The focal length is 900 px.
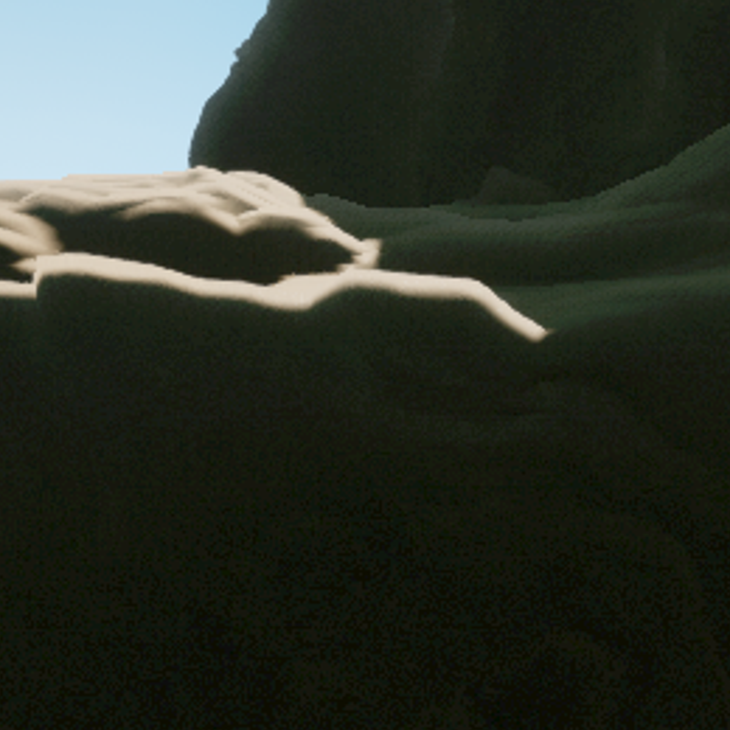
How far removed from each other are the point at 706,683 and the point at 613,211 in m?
6.93

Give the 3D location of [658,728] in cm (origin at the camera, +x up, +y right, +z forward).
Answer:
(-422, 338, 963)

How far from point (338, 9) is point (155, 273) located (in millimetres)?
21536

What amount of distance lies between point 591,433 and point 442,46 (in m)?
23.2

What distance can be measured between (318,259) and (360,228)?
1.77 metres

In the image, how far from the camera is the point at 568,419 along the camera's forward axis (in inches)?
346

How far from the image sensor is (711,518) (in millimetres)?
8571

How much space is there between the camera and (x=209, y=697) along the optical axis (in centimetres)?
1041

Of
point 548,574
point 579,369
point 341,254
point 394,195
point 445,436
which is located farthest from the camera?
point 394,195

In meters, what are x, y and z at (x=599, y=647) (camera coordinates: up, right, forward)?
(-3.37, 2.79, 10.12)

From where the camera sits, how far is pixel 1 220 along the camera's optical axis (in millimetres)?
12989

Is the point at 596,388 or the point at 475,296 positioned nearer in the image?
the point at 475,296

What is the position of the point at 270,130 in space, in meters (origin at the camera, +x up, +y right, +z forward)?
(7.26, -2.63, 30.40)

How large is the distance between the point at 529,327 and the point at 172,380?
397cm

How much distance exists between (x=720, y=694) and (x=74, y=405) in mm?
7639

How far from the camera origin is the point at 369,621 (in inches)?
390

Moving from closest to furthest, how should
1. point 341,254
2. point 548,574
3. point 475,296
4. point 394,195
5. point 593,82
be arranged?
point 475,296 → point 548,574 → point 341,254 → point 593,82 → point 394,195

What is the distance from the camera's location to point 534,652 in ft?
33.8

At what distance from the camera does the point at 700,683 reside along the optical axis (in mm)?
9215

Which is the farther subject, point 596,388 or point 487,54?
point 487,54

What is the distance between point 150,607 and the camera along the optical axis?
10.3 m

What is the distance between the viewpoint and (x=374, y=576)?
9875 mm
